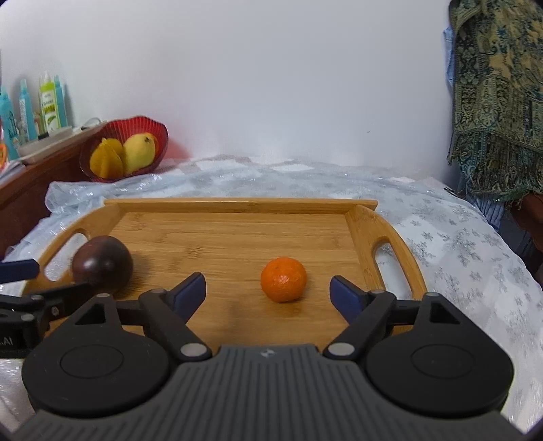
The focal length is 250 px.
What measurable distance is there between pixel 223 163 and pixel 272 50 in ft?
0.97

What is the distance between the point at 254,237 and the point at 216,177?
22.7cm

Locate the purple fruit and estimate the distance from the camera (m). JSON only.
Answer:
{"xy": [102, 265], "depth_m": 0.179}

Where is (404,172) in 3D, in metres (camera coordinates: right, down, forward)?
(0.333, -0.108, 0.551)

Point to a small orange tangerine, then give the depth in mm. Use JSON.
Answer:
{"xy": [283, 279], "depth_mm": 188}

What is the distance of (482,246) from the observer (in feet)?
0.87

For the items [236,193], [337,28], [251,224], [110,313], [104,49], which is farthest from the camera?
[104,49]

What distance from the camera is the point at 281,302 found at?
0.20m

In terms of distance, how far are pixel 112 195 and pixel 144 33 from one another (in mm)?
462

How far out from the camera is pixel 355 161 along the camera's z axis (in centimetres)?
60.8

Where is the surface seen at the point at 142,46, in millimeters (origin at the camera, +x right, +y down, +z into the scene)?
(-337, -453, 496)

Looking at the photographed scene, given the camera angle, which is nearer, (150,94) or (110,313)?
(110,313)

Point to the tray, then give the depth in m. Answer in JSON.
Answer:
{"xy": [238, 205], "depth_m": 0.312}

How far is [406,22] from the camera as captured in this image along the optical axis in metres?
0.40

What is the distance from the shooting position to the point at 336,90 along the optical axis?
526 mm

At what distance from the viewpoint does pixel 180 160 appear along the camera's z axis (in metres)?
0.61

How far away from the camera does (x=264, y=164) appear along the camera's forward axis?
56.1 centimetres

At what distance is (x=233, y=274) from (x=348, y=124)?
0.49 meters

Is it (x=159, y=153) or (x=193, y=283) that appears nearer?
(x=193, y=283)

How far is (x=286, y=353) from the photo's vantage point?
0.183 ft

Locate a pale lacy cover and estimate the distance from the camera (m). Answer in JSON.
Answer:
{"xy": [458, 237], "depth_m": 0.279}
